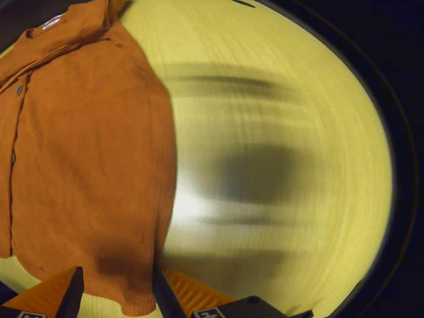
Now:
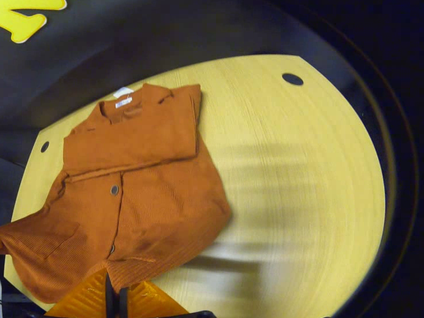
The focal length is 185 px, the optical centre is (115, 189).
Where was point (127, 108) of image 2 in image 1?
[52, 25]
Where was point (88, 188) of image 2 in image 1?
[0, 101]
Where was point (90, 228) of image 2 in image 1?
out of view
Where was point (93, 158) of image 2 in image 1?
[7, 71]
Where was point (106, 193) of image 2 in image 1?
[12, 98]
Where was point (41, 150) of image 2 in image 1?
out of view
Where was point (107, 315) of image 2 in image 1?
on the gripper
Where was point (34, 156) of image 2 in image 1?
out of view
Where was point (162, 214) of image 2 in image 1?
[62, 96]
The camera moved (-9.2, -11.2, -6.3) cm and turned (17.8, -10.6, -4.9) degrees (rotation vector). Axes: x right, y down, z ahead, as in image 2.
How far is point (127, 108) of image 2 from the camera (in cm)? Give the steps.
Same point in image 1: (52, 25)
Lens distortion: too large to triangulate
Depth: about 45.7 cm
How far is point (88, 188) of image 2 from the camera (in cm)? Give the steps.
Same point in image 1: (0, 101)
Lens distortion: too large to triangulate
Depth: about 42.5 cm
